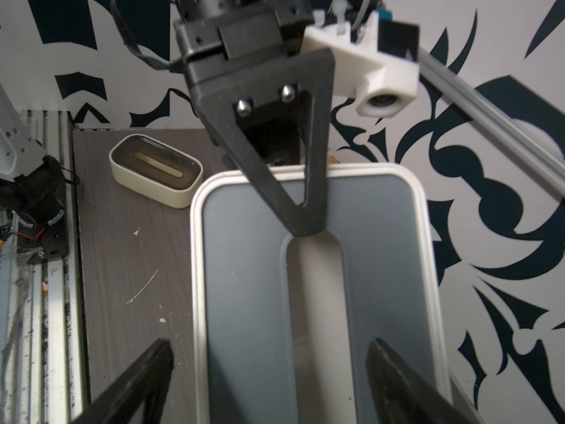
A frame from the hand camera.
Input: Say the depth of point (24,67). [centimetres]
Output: 50.4 centimetres
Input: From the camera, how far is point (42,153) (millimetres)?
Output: 361 millimetres
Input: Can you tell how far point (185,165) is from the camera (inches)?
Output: 22.6 inches
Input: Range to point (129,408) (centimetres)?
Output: 6.5 centimetres
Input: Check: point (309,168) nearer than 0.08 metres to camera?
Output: no
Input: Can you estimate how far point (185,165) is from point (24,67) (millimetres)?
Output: 391 millimetres
